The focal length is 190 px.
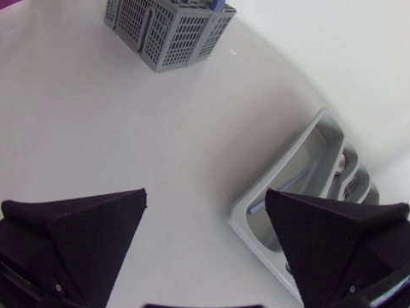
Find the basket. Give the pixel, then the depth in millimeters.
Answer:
(166, 30), 226 millimeters

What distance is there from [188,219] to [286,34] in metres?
0.664

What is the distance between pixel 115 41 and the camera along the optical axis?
0.954 feet

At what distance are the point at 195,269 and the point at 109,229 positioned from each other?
15.5 cm

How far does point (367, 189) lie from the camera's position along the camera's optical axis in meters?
0.321

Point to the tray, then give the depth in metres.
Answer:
(300, 184), 0.302 metres

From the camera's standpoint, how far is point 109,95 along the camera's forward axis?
23.5cm

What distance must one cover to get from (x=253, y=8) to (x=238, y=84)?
450mm

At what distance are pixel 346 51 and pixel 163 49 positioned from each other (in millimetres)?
576

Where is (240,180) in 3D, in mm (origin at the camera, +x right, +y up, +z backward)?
(48, -35, -259)

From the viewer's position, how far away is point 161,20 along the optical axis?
22.3 cm

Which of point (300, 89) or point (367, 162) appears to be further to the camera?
point (367, 162)

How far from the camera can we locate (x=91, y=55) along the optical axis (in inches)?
10.00

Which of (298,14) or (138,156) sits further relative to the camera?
(298,14)

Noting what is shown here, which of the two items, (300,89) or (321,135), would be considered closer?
(321,135)

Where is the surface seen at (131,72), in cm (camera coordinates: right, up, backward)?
(-11.6, 12.5, -26.9)

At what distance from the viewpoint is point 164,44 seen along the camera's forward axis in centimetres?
24.3

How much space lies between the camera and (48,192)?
0.152m

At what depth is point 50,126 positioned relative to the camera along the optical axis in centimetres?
18.1
